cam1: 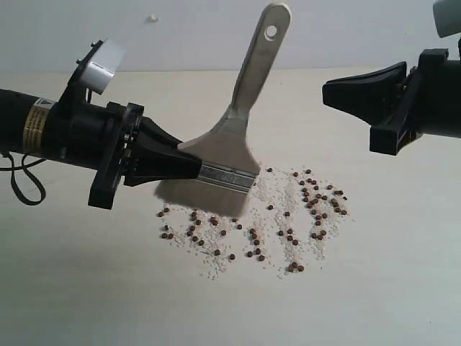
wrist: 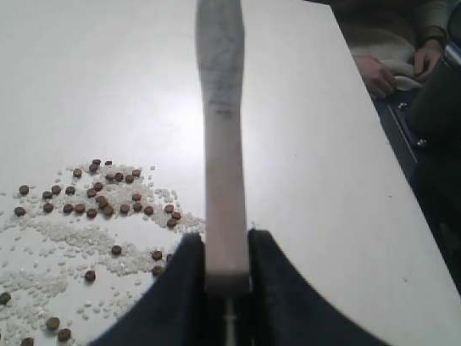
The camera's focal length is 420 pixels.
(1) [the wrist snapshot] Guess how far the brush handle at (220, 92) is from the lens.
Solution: About 11.1 cm
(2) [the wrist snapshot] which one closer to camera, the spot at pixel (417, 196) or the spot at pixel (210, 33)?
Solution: The spot at pixel (210, 33)
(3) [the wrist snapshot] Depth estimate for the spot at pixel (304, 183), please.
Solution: About 41.2 cm
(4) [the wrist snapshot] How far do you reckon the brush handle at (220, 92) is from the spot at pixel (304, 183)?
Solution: About 31.1 cm
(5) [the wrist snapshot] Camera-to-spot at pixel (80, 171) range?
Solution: About 36.6 cm
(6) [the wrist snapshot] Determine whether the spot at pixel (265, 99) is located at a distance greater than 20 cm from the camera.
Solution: Yes
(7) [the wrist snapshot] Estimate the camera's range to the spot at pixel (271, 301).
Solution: About 8.1 cm
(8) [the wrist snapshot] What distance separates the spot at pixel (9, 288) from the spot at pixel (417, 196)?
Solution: About 37.1 cm
